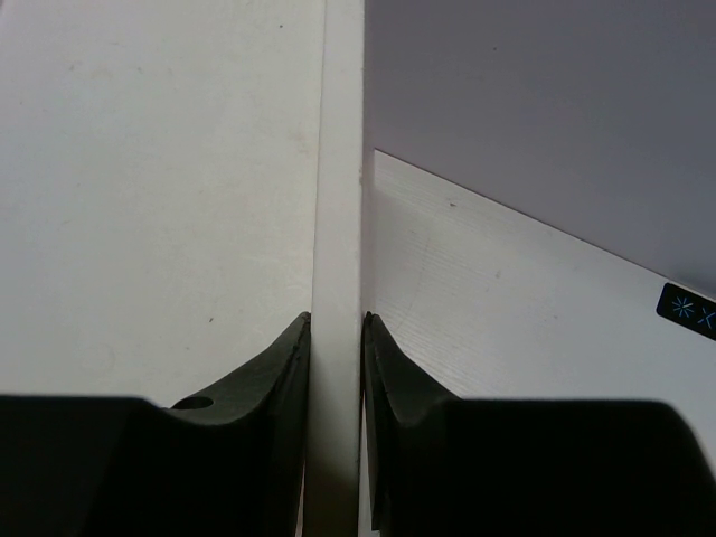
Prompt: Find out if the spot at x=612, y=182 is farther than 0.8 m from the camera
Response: no

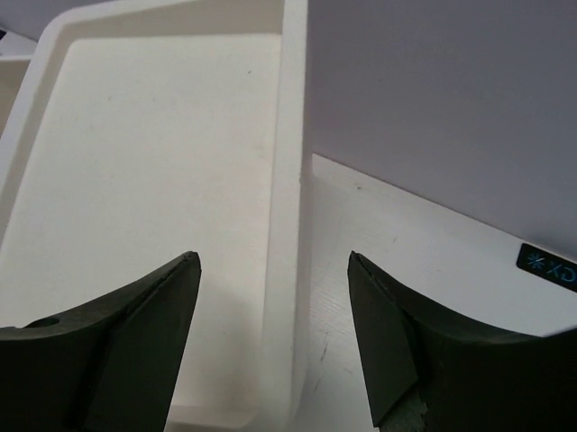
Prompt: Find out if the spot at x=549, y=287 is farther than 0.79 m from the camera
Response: no

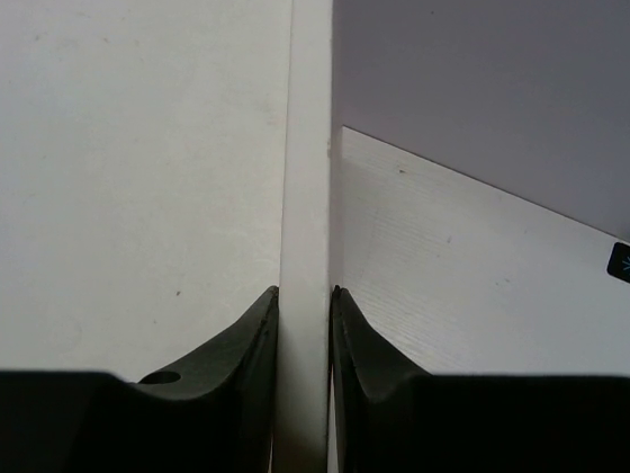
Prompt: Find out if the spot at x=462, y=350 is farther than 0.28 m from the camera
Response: yes

